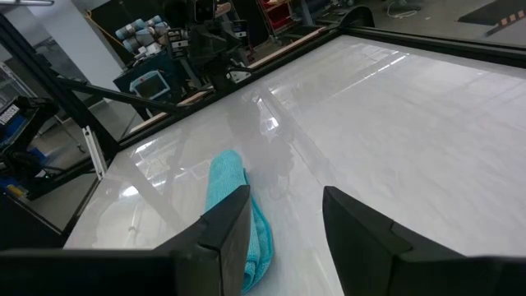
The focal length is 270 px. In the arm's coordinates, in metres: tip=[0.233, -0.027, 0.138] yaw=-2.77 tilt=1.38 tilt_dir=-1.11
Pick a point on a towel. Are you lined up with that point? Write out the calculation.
Towel: pixel (224, 181)
Spot straight below the gripper: below the image
Error right in the image ≈ -0.114 m
Error up in the image ≈ 0.181 m
Image right, in the arm's axes = (cos(yaw), sin(yaw)) = (cos(-2.77), sin(-2.77)) = (-0.932, -0.363)
Image up, in the arm's axes = (-sin(yaw), cos(yaw)) = (0.363, -0.932)
Move = error right × image right + error up × image up = -0.114 × (-0.932, -0.363) + 0.181 × (0.363, -0.932) = (0.172, -0.127) m
Target = tip + move = (0.233, -0.027) + (0.172, -0.127) = (0.405, -0.154) m
Distance to move = √(0.172² + (-0.127)²) = 0.214 m
Lined up (within 0.02 m)? 0.214 ≥ 0.02, so no
